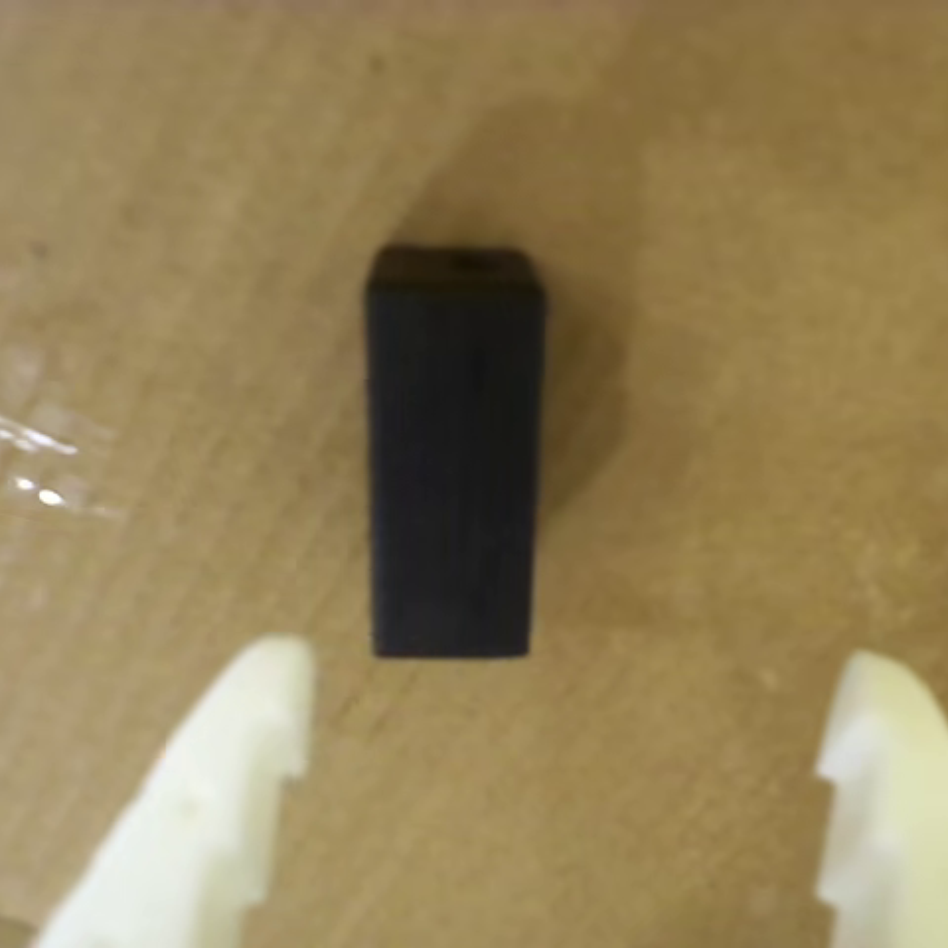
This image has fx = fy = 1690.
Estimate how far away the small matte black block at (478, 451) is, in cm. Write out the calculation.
Physical size ~ 1.7 cm
Edge pixels: (370, 451), (538, 451)
Size in the image = 538 - 370 = 168 px
Depth = focal length * physical size / size in the image = 1690 * 1.7 / 168 = 17.1 cm
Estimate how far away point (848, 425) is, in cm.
19.8
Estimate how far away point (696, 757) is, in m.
0.213
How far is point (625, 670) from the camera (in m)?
0.206
